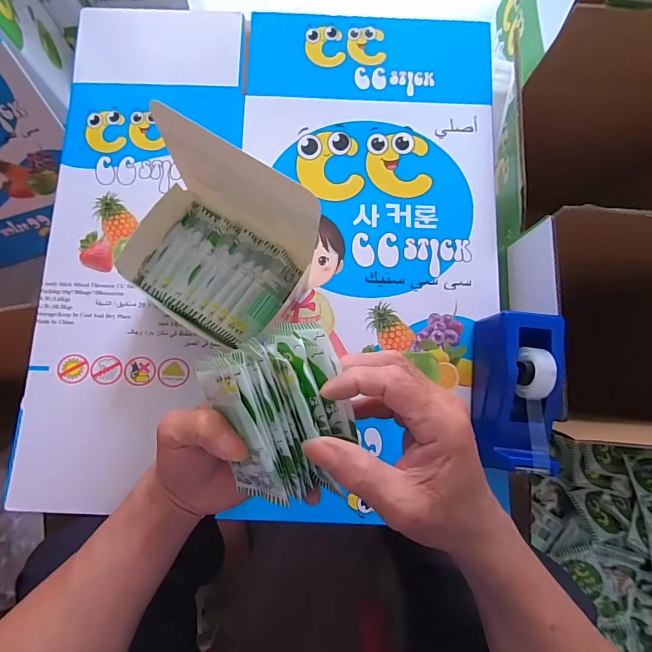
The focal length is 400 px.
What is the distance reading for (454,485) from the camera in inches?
9.33

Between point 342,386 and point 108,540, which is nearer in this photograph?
point 342,386

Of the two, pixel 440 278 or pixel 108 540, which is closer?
pixel 108 540

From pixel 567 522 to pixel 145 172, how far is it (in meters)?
0.76

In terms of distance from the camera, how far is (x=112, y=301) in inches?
17.05

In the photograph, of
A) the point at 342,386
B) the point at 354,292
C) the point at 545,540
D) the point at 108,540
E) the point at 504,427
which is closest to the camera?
the point at 342,386

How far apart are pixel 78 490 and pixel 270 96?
0.50m

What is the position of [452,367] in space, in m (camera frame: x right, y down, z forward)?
(0.135, 0.045, 0.444)

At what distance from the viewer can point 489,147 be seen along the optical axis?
485 mm

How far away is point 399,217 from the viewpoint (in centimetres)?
46.8

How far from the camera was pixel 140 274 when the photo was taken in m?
0.40

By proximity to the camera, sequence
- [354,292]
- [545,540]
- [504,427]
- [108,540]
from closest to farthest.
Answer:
[108,540], [504,427], [354,292], [545,540]

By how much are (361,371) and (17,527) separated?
0.61 meters

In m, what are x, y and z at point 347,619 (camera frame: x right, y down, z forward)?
(0.041, 0.591, 0.825)

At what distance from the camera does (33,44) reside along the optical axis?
0.70 metres

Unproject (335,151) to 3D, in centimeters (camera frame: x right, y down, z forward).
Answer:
(1.0, -20.7, 47.6)

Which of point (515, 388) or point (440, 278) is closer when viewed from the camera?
point (515, 388)

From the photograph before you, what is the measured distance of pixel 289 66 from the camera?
488 mm

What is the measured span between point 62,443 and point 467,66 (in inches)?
25.37

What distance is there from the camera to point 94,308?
431 millimetres

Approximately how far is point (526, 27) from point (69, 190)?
2.236 ft

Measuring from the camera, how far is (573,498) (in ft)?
2.04

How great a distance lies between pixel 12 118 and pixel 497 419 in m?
0.83
